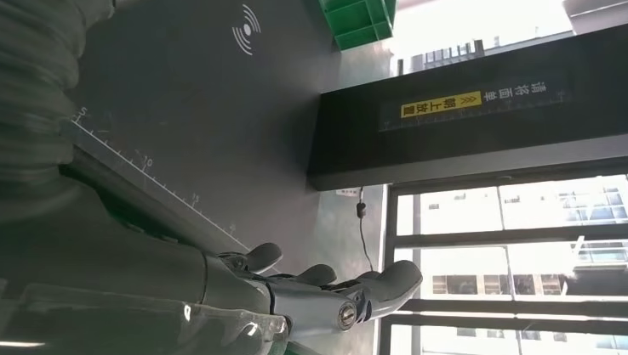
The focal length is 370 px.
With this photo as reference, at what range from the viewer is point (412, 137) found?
0.43 metres

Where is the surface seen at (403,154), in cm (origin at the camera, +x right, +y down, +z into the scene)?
(10.5, -2.6, 42.4)

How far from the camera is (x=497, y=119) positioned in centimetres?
39.5

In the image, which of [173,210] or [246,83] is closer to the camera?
[173,210]

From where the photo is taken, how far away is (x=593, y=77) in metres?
0.37

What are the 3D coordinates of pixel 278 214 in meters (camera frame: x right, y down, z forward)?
(-0.038, 0.040, 0.400)

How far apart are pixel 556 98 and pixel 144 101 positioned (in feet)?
1.29

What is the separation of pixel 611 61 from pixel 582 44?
0.04m

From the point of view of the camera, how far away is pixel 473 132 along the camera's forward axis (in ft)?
1.31

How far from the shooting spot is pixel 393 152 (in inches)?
16.99

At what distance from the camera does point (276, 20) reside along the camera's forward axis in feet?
1.47

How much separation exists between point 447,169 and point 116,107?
329 mm

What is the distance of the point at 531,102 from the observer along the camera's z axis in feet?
1.27

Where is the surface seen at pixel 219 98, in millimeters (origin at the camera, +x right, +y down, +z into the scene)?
(-85, -72, 333)

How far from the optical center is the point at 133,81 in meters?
0.25

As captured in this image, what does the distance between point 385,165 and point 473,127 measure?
0.347ft

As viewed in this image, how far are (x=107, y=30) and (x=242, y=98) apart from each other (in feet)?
0.46

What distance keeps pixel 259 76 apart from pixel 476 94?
251 mm

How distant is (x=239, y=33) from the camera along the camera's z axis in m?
0.37

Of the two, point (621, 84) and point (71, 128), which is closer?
point (71, 128)

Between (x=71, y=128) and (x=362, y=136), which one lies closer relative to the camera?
(x=71, y=128)
